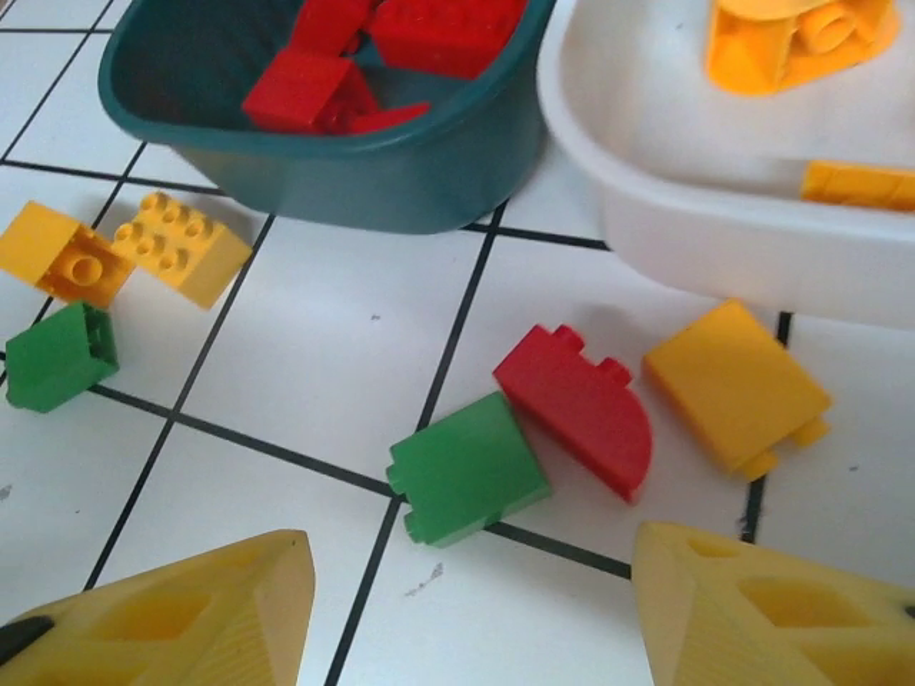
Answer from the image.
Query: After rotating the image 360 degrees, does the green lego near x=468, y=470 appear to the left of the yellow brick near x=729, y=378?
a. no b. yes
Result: b. yes
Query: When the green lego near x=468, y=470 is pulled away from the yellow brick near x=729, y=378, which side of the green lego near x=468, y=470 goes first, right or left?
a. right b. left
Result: b. left
